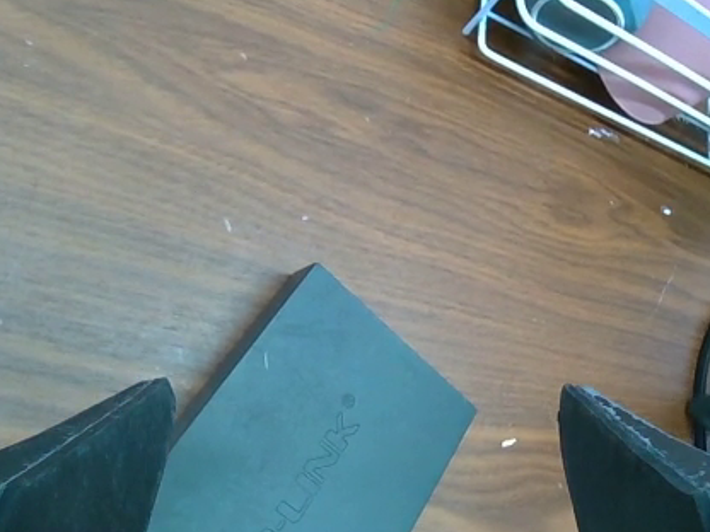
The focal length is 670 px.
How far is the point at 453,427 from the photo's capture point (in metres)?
0.284

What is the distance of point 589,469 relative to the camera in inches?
4.78

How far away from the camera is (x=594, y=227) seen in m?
0.388

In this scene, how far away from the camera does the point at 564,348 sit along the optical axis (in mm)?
357

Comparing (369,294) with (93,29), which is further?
(369,294)

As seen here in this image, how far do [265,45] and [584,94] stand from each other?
0.206 m

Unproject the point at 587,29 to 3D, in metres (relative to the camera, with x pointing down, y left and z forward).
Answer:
(-0.118, -0.117, 0.328)

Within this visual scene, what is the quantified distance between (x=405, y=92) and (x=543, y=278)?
0.125 meters

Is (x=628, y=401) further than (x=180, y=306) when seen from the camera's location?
Yes

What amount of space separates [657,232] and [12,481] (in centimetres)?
40.8

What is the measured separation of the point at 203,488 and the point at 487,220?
0.649ft

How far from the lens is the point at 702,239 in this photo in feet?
1.434

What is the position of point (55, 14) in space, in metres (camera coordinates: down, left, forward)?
(-0.097, 0.116, 0.267)

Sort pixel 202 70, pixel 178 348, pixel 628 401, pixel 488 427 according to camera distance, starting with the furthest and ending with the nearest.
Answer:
pixel 628 401 → pixel 488 427 → pixel 202 70 → pixel 178 348

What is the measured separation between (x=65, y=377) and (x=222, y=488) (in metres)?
0.069

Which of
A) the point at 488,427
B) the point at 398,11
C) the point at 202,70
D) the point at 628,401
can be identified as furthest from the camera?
the point at 628,401

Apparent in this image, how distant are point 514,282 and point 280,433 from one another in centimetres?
16.1

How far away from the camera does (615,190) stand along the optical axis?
0.405 m

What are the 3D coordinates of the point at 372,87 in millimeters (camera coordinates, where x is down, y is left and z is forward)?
(-88, -9, 332)

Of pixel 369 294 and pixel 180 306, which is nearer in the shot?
pixel 180 306

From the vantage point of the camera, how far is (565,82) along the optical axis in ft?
1.311

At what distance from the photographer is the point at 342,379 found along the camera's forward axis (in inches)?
10.40

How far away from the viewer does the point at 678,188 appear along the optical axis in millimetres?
435
